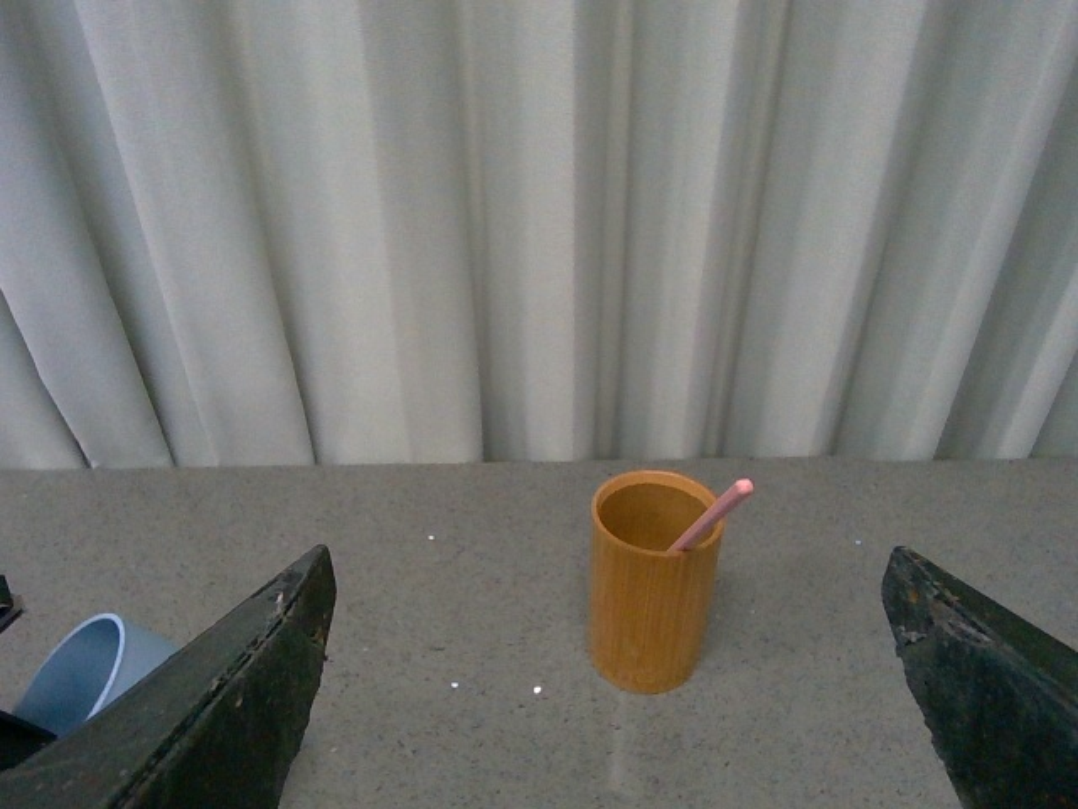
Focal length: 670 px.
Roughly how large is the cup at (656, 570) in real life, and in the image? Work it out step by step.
True size ≈ 14.6 cm
Opposite edges: (654, 691), (658, 471)
Size in pixels = √((658 − 654)² + (691 − 471)²) = 220 px
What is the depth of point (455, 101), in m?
0.528
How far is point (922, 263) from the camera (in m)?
0.613
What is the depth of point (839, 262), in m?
0.585
